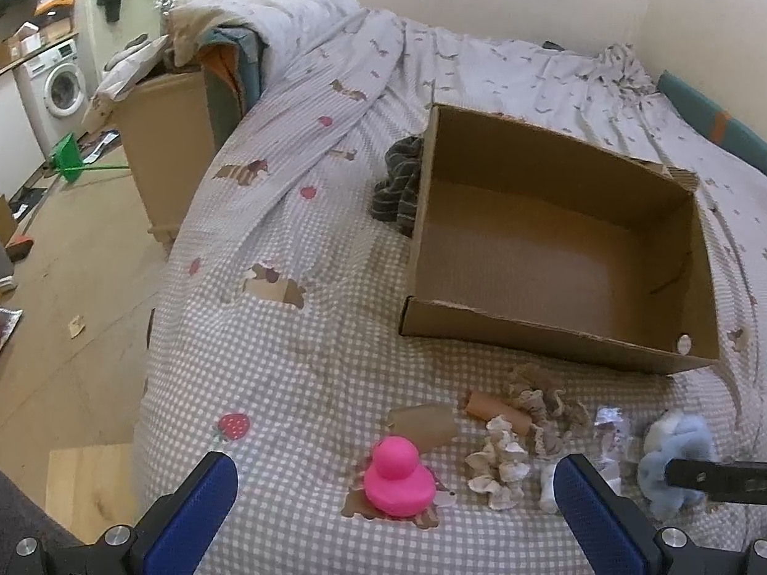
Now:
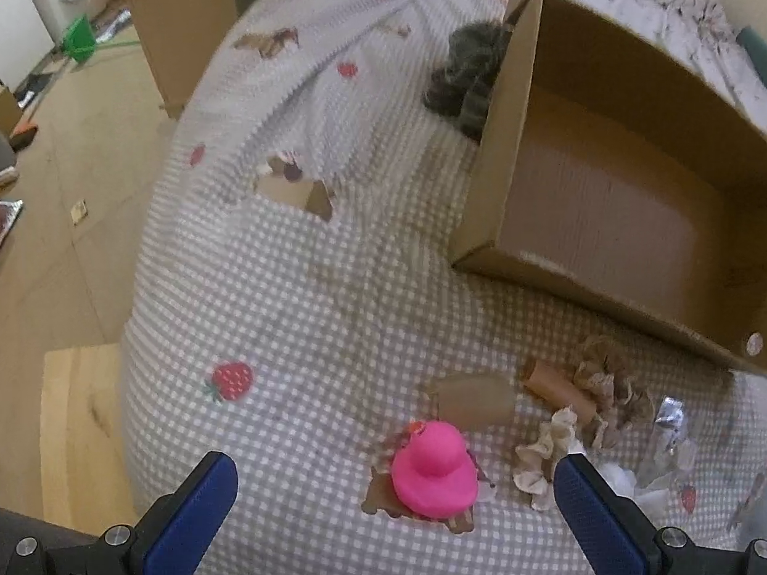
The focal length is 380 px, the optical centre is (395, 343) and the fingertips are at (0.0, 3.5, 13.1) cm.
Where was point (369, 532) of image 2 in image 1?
[348, 531]
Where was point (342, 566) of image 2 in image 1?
[328, 562]
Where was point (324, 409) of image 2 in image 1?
[307, 445]
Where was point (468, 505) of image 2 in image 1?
[429, 502]
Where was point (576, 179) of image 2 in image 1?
[491, 248]
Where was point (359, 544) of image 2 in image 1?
[341, 541]
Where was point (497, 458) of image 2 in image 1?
[453, 472]
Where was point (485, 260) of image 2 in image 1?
[417, 318]
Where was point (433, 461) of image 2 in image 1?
[394, 465]
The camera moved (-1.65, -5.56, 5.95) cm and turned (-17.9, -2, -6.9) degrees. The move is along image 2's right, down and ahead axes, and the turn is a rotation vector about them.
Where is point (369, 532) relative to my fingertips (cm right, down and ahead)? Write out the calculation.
Same point in image 1: (348, 531)
Lens distortion: large, but it mostly cancels out here
With the camera's turn undone = (348, 531) rotated by (17.9, 2, 6.9) degrees = (352, 394)
Parallax in y = 394 - 532 = -138 px
Pixels from centre = 394 - 343 = 51 px
Depth = (focal length * move down - pixels from centre * move ahead) / parallax = (380 * (-5.56) - 51 * 5.95) / (-138) = (-2112.8 - 303.45) / (-138) = -2416.25 / (-138) = 17.5 cm
Right of the camera ~ -1.3 cm
Down from the camera ~ 9.6 cm
Offset = (right, down, depth) - fingertips = (-1.3, 9.6, 17.5) - (0.0, 3.5, 13.1) = (-1.3, 6.1, 4.4) cm
If I closed now, would that point be between the fingertips? no
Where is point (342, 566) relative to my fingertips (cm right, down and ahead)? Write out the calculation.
Same point in image 1: (328, 562)
Lens distortion: large, but it mostly cancels out here
With the camera's turn undone = (328, 562) rotated by (17.9, 2, 6.9) degrees = (332, 416)
Parallax in y = 416 - 566 = -150 px
Pixels from centre = 416 - 343 = 73 px
Depth = (focal length * move down - pixels from centre * move ahead) / parallax = (380 * (-5.56) - 73 * 5.95) / (-150) = (-2112.8 - 434.35) / (-150) = -2547.15 / (-150) = 17.0 cm
Right of the camera ~ -2.7 cm
Down from the camera ~ 11.5 cm
Offset = (right, down, depth) - fingertips = (-2.7, 11.5, 17.0) - (0.0, 3.5, 13.1) = (-2.7, 8.0, 3.9) cm
If I closed now, would that point be between the fingertips? no
